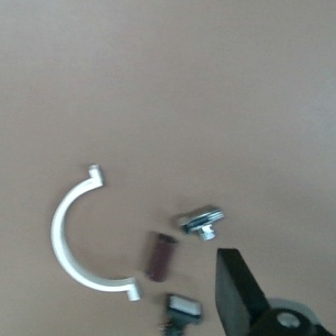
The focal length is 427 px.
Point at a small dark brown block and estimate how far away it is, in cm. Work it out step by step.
Location: (159, 252)
Opposite edges: (153, 280), (168, 235)
Size in the image = sqrt((168 - 153)^2 + (280 - 235)^2) = 47 px
Real size ≈ 6.5 cm
Depth = focal length * real size / size in the image = 427 * 6.5 / 47 = 59.1 cm
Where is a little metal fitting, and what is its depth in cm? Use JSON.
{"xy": [202, 223], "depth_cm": 58.9}
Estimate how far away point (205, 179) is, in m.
0.60
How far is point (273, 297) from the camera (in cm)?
60.8
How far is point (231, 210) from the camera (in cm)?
60.3
